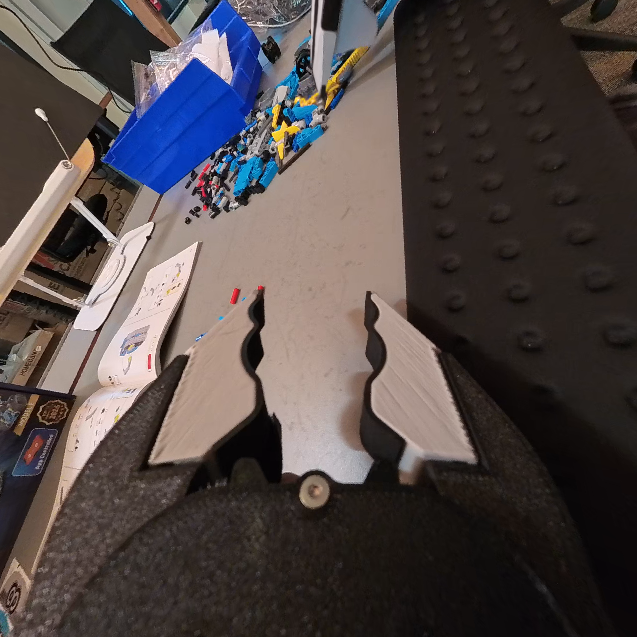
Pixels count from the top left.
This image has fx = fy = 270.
**Question:** Which one's further back, the spot at pixel [83, 457] or the dark box at pixel [27, 448]?
A: the spot at pixel [83, 457]
B: the dark box at pixel [27, 448]
**Answer:** B

**Question:** Where along the depth axis is the open instruction booklet at pixel [151, 310], counting from the camera?
A: 561mm
B: 343mm
C: 917mm
**Answer:** B

**Question:** is the spot at pixel [3, 463] behind the black dimpled mat at pixel [517, 206] depth-wise
A: No
B: Yes
**Answer:** B

**Question:** Estimate the camera's range to the blue bin at pixel [186, 120].
A: 922mm
B: 1978mm
C: 430mm
D: 201mm
**Answer:** C

